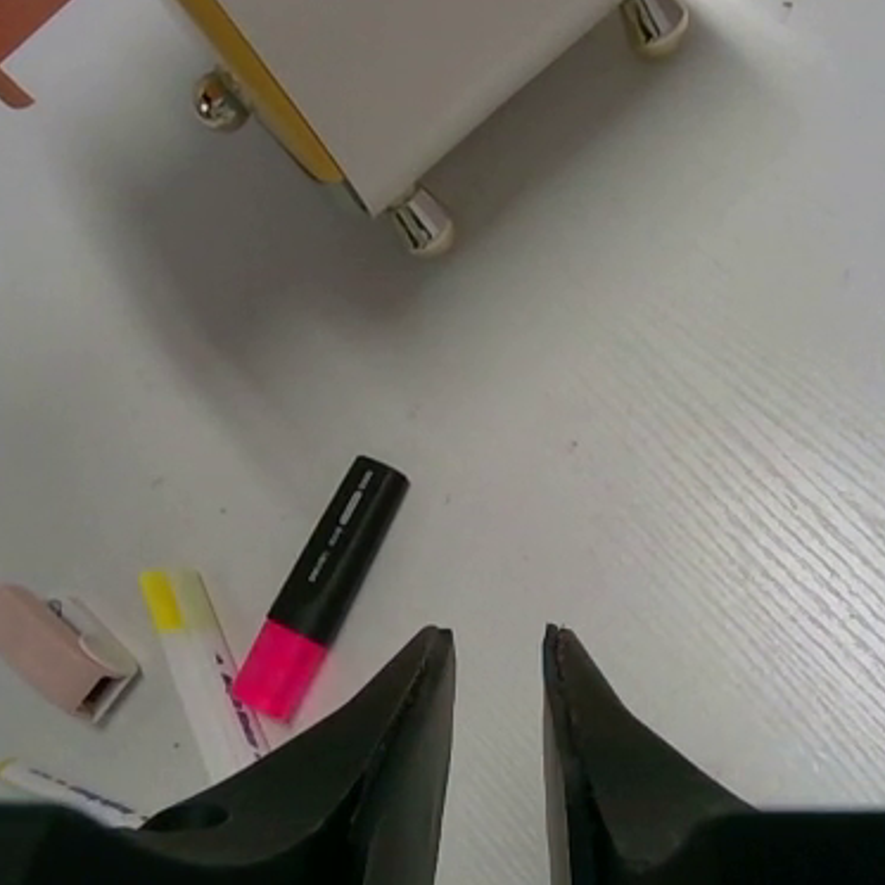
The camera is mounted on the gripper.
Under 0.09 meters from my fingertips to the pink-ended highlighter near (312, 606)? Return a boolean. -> False
